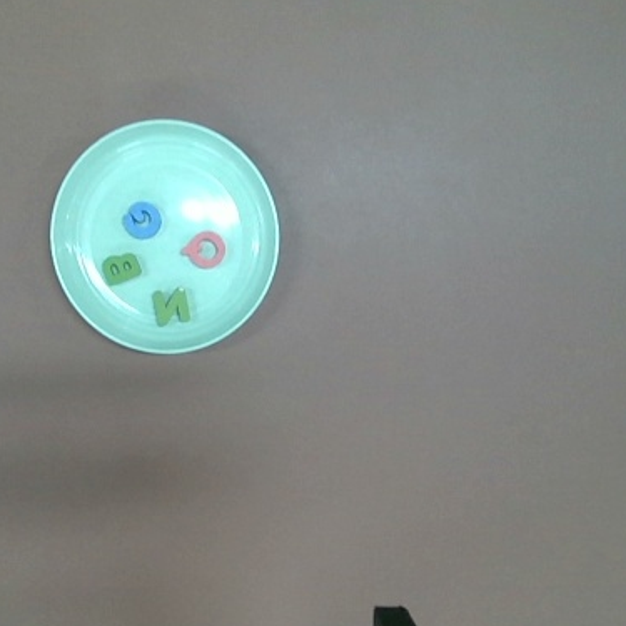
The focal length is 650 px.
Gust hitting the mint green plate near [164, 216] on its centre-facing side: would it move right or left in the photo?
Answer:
left
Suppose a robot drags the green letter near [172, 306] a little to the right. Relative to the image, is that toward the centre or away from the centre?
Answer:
toward the centre
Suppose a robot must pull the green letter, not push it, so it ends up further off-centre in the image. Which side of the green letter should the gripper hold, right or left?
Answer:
left
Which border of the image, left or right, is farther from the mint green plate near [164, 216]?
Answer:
right
